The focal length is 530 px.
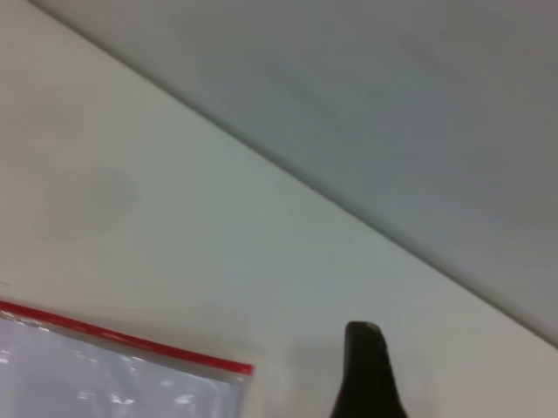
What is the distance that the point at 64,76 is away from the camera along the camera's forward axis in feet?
2.003

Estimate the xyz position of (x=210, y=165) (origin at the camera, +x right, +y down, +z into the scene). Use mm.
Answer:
(-71, -53, 589)

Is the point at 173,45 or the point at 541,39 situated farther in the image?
the point at 173,45

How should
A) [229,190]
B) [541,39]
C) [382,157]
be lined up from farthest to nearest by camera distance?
[229,190] > [382,157] > [541,39]

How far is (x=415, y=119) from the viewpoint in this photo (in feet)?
1.333

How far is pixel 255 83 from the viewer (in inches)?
19.57

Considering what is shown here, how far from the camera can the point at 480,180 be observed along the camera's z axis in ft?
1.395

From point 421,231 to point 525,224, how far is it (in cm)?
12.2

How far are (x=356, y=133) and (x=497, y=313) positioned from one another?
259mm

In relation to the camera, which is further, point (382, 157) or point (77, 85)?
point (77, 85)

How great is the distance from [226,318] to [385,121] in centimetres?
25.4

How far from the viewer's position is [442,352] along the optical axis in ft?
1.792

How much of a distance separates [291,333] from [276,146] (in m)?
0.200

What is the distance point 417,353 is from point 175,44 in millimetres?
393

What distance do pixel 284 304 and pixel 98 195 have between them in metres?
0.230

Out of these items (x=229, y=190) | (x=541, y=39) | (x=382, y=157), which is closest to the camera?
(x=541, y=39)

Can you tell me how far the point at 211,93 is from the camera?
22.28 inches

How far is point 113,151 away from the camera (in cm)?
58.6

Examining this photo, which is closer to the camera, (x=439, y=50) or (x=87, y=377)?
(x=439, y=50)

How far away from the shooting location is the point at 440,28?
32.2cm

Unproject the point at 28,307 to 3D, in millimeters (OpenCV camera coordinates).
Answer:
(-244, 94, 531)

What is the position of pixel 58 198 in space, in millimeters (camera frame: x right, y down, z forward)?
(-228, -16, 566)

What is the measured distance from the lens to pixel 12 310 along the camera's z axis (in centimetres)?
52.9
